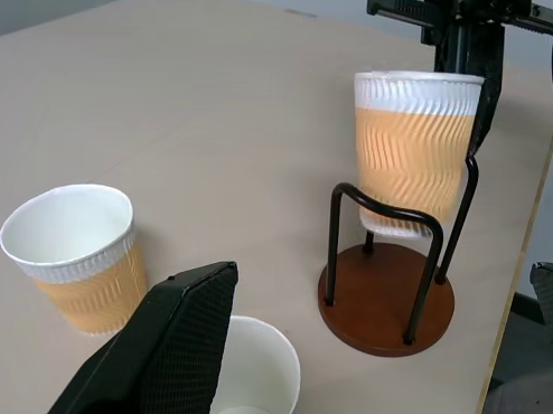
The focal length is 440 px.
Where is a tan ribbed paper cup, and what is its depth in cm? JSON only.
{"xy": [68, 237], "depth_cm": 29.8}
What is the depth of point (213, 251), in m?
0.37
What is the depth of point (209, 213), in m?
0.41
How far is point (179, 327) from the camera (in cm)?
7.1
